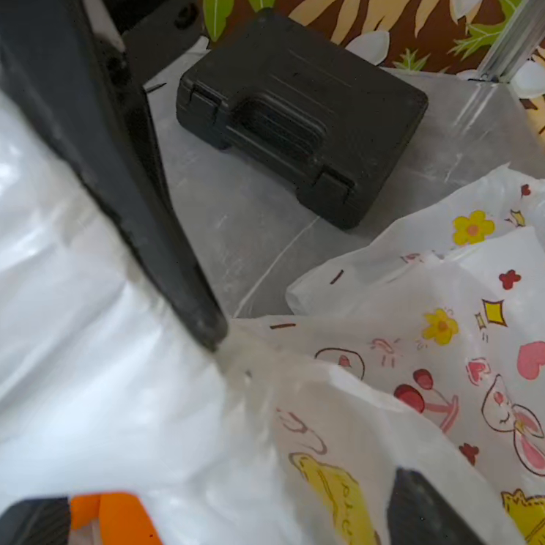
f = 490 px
How far does the black case lie from the point of view of this shot, in millimetres? 518
I'd like to know the width of the black case. In millimetres, please. 226
From the camera, how far is the plastic bag at pixel [6, 375], in millimetres? 80
